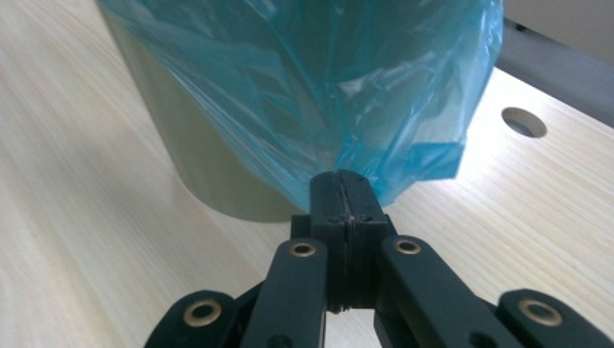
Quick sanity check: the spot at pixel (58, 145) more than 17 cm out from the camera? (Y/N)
Y

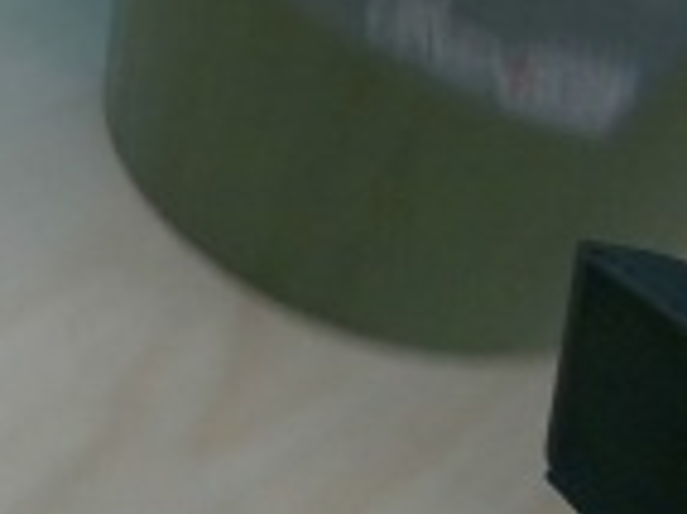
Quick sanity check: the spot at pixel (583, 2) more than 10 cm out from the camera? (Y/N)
Y

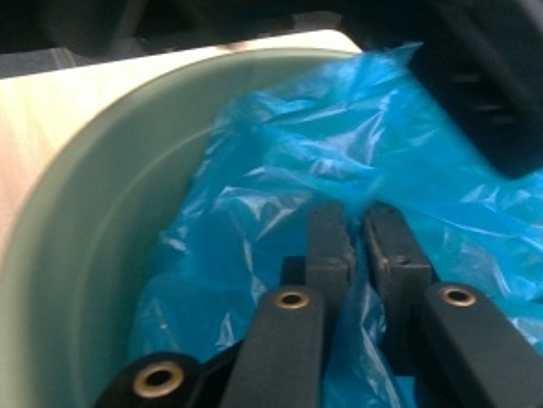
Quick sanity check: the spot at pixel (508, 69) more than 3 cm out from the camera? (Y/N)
Y

